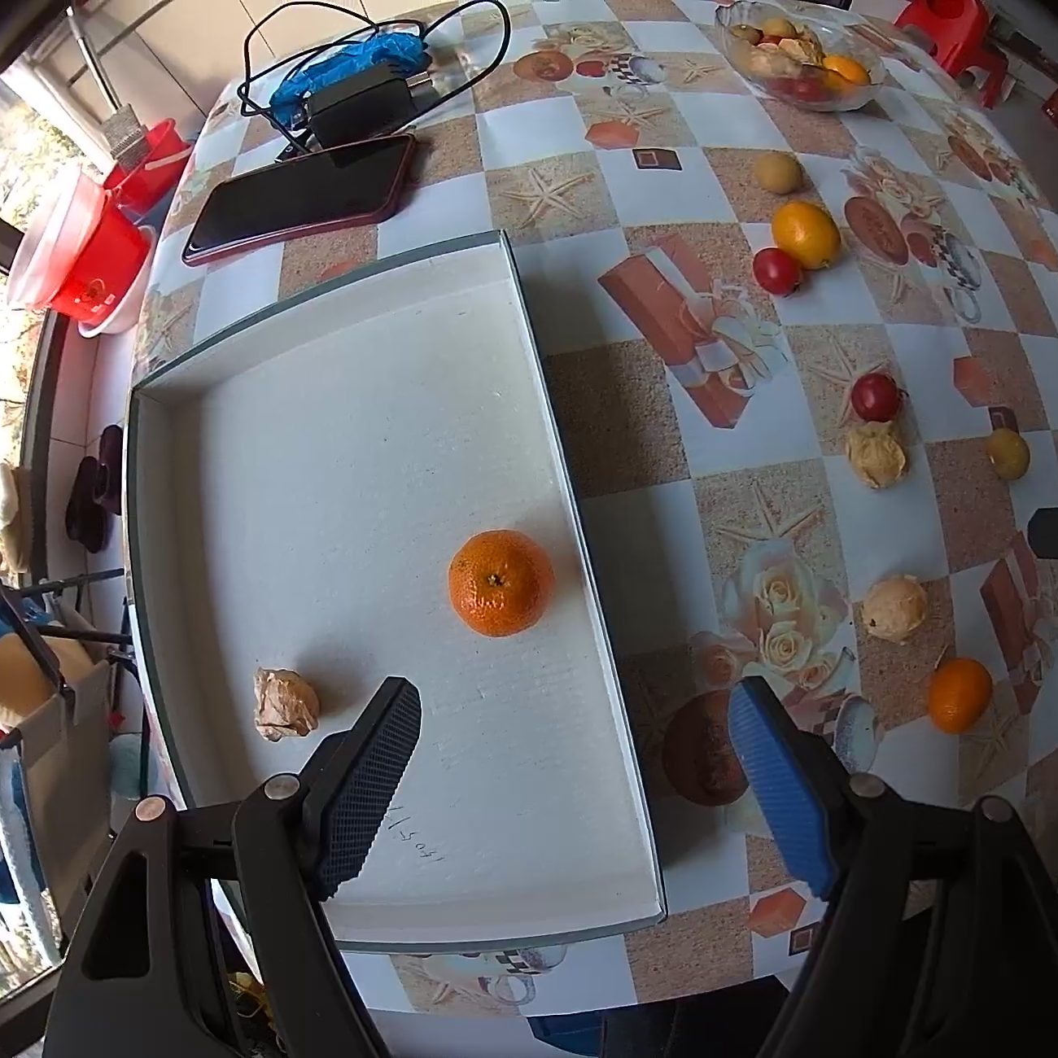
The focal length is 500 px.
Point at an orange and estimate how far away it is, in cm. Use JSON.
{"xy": [501, 574], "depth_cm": 16.1}
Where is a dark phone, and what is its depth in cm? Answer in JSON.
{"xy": [347, 185], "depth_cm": 20.0}
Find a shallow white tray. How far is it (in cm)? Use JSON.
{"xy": [316, 461], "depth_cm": 19.4}
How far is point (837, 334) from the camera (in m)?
0.195
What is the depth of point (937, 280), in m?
0.195
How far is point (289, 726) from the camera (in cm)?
16.6
